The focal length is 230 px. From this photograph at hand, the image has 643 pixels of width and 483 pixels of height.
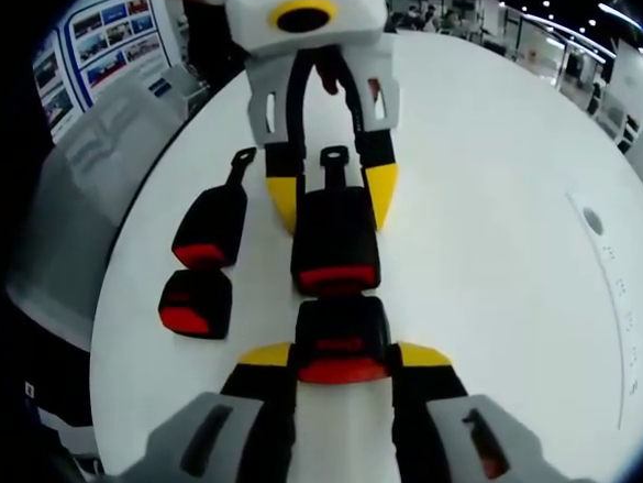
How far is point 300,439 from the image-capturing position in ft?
0.317

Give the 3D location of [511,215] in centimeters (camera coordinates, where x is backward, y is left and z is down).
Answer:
(-15.0, -16.3, -2.3)

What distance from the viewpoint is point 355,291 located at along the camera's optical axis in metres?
0.126

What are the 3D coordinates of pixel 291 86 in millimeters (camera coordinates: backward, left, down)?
(-118, 20, -94)

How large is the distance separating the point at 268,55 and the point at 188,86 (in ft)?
7.615

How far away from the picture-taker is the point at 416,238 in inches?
6.11

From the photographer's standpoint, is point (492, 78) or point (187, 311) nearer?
point (187, 311)

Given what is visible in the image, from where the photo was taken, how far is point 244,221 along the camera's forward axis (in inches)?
7.52

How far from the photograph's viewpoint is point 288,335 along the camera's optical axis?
134 millimetres

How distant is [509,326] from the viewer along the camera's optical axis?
10.7 centimetres

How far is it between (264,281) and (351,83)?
0.141 metres

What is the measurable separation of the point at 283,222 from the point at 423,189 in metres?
0.120

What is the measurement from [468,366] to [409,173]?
163mm

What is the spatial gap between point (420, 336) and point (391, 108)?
136 millimetres

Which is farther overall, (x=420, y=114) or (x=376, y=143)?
(x=420, y=114)

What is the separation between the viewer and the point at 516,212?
150 millimetres

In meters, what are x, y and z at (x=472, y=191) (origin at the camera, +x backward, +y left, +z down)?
(-0.170, -0.131, -0.044)

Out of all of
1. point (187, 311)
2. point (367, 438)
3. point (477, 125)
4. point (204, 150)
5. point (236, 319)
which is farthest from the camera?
point (204, 150)

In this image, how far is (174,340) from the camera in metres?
0.142

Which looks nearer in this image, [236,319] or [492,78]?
[236,319]

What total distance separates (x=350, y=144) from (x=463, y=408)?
237mm

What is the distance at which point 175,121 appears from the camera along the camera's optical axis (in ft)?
1.174

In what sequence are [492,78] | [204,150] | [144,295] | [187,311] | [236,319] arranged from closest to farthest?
[187,311] → [236,319] → [144,295] → [204,150] → [492,78]
